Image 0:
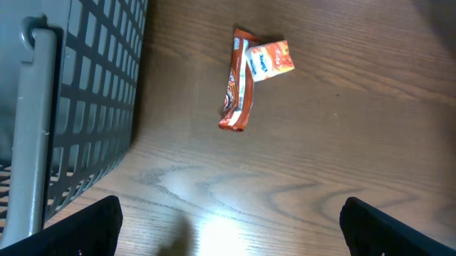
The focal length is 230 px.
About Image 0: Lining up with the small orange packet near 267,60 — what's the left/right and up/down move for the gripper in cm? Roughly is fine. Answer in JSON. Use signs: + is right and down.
{"right_cm": 6, "down_cm": -1}
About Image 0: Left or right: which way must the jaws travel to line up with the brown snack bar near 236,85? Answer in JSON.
{"estimate": "right"}
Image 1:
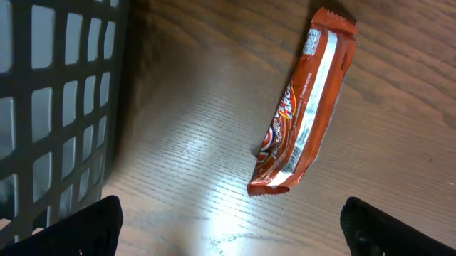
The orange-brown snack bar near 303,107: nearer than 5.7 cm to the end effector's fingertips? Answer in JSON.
{"estimate": false}
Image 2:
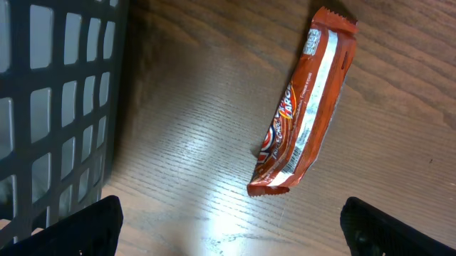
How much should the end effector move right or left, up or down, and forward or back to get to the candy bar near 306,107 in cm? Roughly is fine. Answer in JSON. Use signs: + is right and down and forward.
{"right_cm": 6, "down_cm": 0, "forward_cm": 11}
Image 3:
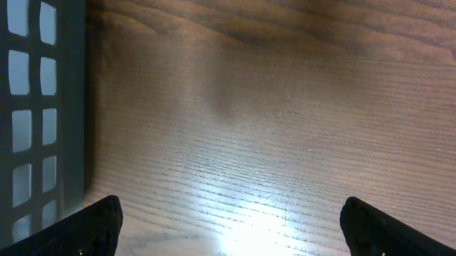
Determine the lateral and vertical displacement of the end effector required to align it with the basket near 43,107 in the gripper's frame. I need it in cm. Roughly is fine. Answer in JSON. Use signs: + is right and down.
{"right_cm": -13, "down_cm": -1}
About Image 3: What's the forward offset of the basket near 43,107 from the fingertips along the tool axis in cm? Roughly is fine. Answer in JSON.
{"estimate_cm": 8}
